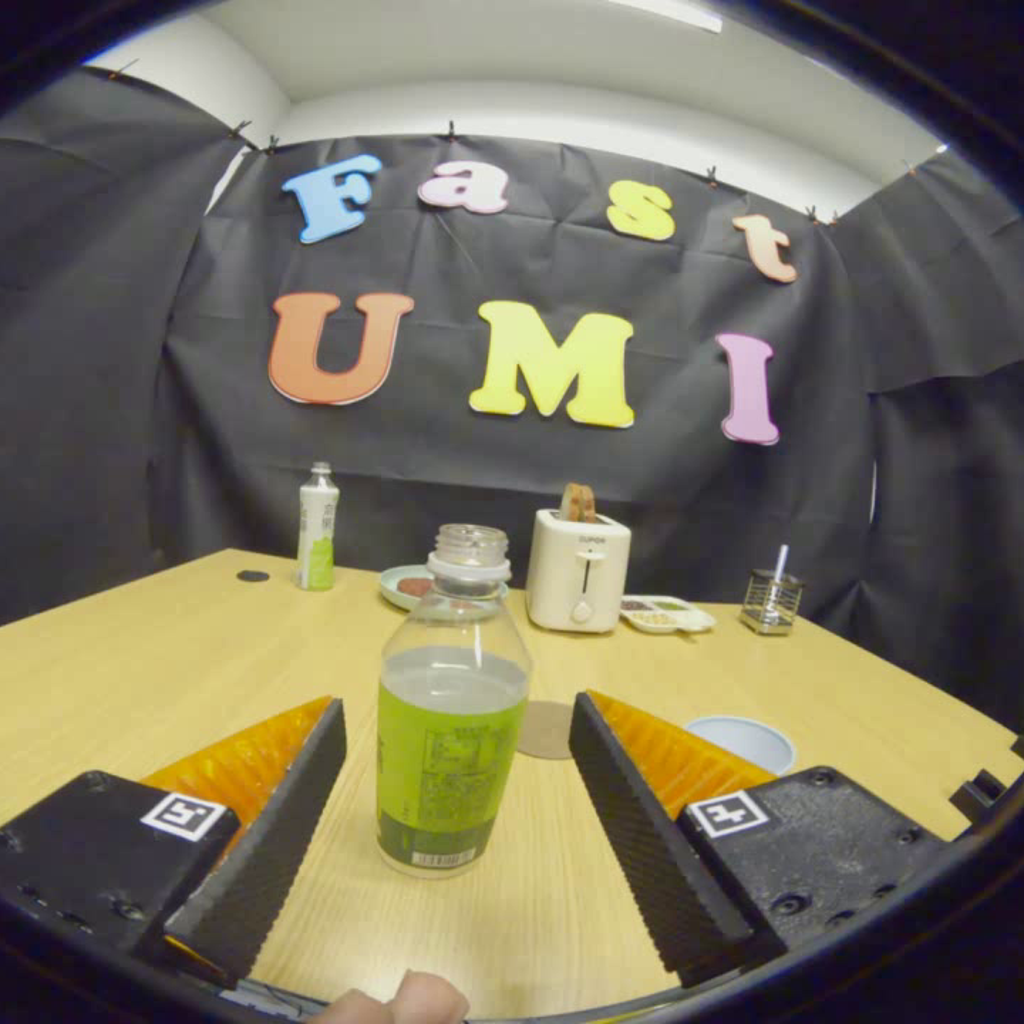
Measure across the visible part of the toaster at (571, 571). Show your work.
Actual size ≈ 13.8 cm
Opposite edges: (528, 566), (625, 579)
Size in the image = √((625 − 528)² + (579 − 566)²) = 98 px
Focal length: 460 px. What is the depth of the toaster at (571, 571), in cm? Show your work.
Distance = focal length × actual size ÷ size in the image = 460 × 13.8 ÷ 98 = 64.8 cm
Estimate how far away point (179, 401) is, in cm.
86.1
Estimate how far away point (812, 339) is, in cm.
85.4
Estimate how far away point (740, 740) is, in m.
0.202
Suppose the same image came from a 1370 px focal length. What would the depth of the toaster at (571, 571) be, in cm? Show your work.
Distance = focal length × actual size ÷ size in the image = 1370 × 13.8 ÷ 98 = 192.9 cm
